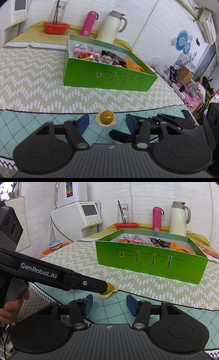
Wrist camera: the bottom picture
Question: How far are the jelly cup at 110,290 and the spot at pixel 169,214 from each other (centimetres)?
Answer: I get 73.0 cm.

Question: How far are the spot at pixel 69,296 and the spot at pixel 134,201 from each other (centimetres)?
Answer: I get 78.6 cm.

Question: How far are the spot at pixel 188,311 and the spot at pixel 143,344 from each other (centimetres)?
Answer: I get 15.2 cm.

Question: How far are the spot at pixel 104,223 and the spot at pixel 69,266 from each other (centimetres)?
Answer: I get 70.3 cm.

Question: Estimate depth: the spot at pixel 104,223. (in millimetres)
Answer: Roughly 855 mm from the viewpoint.

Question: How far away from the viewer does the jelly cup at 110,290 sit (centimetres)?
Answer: Approximately 18.1 cm.

